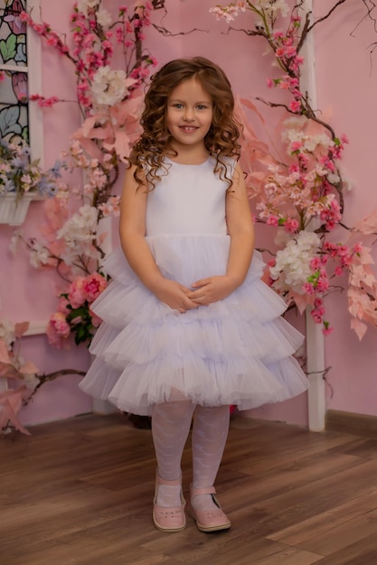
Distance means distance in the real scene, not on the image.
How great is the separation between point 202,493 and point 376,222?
116 centimetres

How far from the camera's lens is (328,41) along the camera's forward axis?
2.95 meters

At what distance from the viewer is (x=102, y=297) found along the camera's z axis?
2.14 meters

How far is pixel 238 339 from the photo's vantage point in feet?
6.40

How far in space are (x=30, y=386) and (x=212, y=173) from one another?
4.59ft

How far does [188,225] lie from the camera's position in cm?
211

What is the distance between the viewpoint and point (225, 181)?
2.16 m

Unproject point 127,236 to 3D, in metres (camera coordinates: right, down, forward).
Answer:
(-0.16, -0.12, 2.08)

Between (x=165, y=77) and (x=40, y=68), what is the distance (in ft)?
4.31

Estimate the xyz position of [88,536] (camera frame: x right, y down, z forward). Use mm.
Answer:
(-255, 647, 1996)

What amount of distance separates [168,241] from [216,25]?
5.26 feet

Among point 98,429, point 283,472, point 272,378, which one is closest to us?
point 272,378

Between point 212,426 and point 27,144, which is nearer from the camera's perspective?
point 212,426

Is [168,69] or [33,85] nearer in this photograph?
[168,69]

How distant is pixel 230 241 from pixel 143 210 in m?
0.25

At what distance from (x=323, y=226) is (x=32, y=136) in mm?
1225

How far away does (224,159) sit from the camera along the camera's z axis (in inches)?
86.4

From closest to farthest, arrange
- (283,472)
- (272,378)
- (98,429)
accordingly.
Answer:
(272,378), (283,472), (98,429)

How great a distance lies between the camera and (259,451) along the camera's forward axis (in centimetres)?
276

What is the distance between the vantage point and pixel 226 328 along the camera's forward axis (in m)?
1.96

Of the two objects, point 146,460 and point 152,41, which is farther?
point 152,41

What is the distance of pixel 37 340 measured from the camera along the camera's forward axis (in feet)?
10.7

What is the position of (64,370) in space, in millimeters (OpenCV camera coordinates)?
(-519, 369, 3291)
